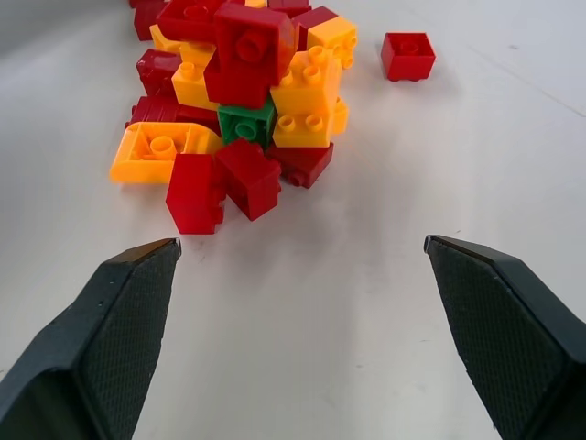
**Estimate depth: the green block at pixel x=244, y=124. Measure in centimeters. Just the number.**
18.0

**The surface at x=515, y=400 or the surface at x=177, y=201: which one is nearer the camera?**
surface at x=515, y=400

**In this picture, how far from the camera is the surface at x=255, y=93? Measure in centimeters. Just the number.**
17.1

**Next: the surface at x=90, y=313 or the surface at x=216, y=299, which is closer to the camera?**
surface at x=90, y=313

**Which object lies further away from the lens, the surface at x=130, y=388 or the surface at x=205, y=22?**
surface at x=205, y=22

